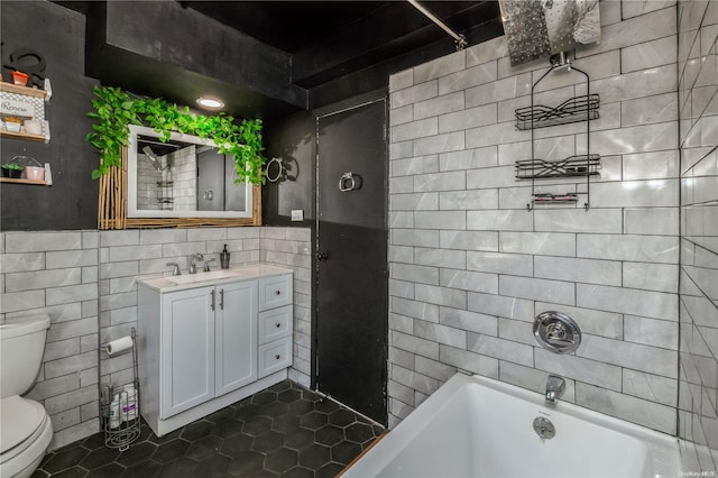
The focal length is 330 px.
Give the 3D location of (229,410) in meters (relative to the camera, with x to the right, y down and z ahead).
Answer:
(-1.00, 1.32, 2.57)

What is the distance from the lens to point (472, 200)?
1.86 metres

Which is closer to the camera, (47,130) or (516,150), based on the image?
(516,150)

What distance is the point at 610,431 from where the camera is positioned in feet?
4.58

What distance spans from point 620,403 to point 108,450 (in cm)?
286

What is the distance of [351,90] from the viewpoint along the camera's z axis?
2498 mm

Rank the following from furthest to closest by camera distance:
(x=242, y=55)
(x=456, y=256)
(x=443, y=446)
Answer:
(x=242, y=55) → (x=456, y=256) → (x=443, y=446)

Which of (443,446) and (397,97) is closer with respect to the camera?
(443,446)

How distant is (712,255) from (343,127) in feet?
7.24

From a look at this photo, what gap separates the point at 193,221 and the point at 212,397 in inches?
55.7

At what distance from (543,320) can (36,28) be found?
3.30m

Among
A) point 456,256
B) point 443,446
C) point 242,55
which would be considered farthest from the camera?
point 242,55

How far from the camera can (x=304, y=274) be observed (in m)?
2.89

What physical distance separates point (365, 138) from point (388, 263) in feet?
2.98

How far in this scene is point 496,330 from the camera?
180 centimetres

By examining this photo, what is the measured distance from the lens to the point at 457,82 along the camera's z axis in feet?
6.27

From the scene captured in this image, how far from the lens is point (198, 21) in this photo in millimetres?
2100

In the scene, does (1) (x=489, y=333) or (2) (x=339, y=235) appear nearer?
(1) (x=489, y=333)

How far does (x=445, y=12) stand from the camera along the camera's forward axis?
1796 millimetres

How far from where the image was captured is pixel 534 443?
5.19 ft

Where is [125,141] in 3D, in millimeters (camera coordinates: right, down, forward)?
(-1674, -695, 2395)

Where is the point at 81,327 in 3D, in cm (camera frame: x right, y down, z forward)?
(-183, 58, 221)

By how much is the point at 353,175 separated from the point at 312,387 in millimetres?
1802
